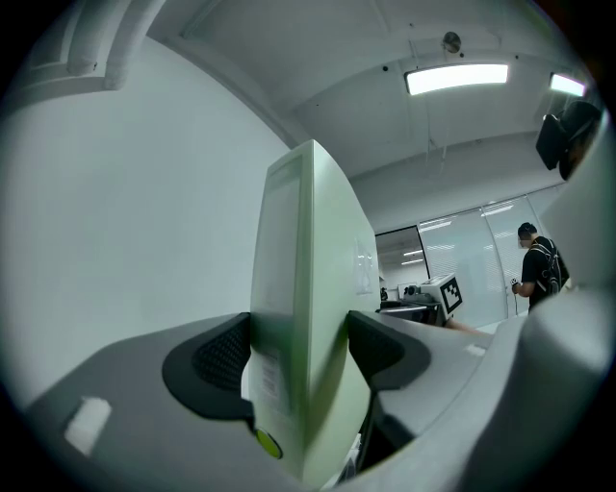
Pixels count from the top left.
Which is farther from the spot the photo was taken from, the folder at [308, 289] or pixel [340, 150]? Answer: pixel [340, 150]
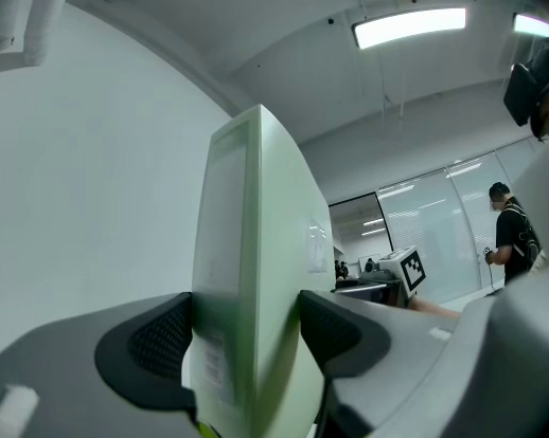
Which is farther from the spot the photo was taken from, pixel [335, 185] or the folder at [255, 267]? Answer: pixel [335, 185]
